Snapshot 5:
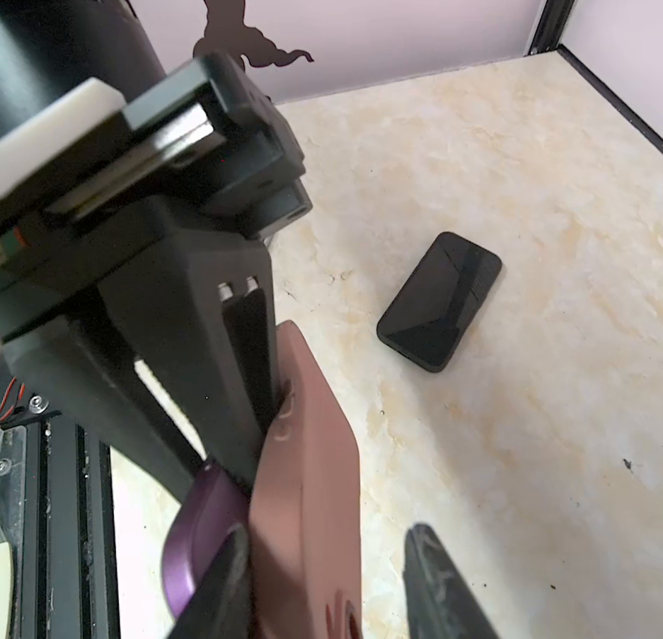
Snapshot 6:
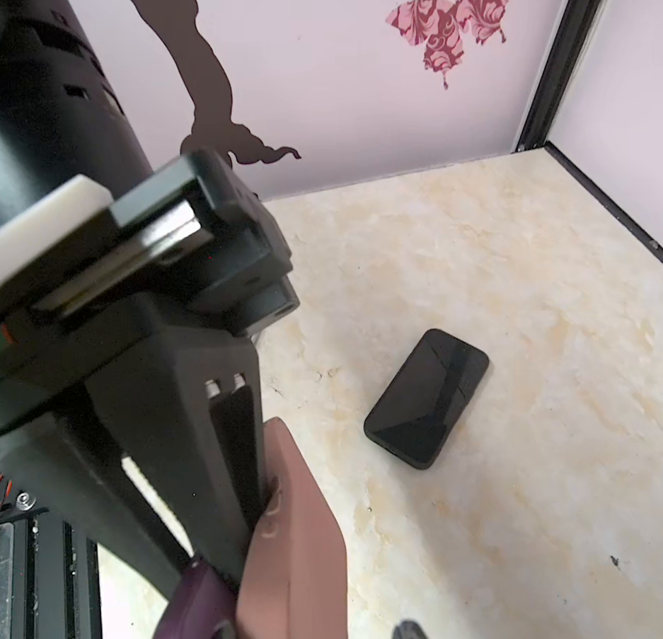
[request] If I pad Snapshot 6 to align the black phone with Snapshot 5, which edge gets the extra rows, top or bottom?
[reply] bottom
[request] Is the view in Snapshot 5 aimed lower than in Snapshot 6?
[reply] yes
